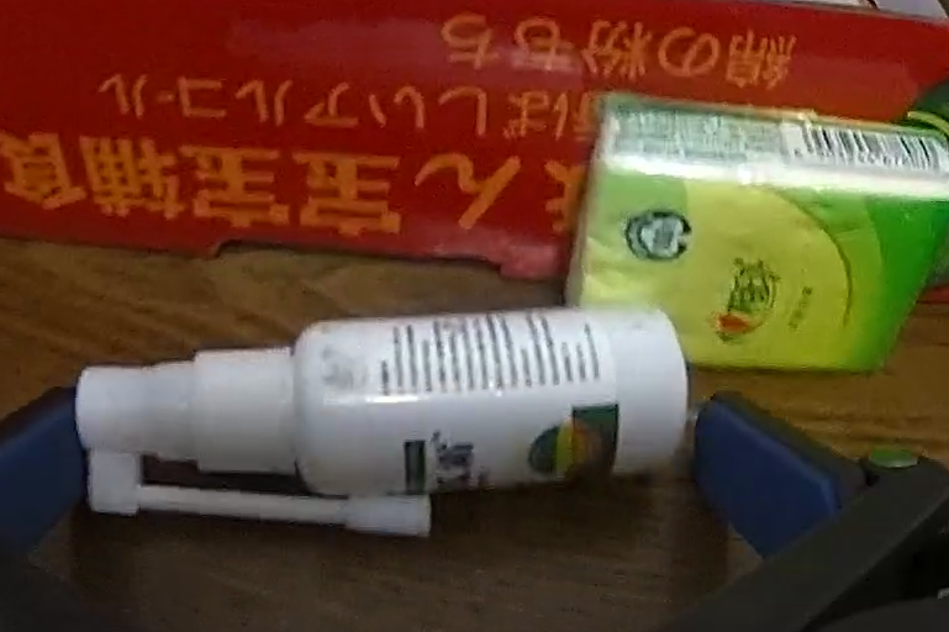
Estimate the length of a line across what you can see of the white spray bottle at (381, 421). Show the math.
Actual span ≈ 3.3 cm
Edge pixels: (376, 319), (388, 531)
Apparent span = √((388 - 376)² + (531 - 319)²) = 212 px
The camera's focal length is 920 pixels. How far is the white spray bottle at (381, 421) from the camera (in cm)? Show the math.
Depth = focal length × actual span / apparent span = 920 × 3.3 / 212 = 14.3 cm
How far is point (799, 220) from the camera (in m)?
0.138
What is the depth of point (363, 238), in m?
0.182
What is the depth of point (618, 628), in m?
0.127
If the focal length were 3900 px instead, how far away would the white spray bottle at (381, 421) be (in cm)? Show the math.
Depth = focal length × actual span / apparent span = 3900 × 3.3 / 212 = 60.7 cm
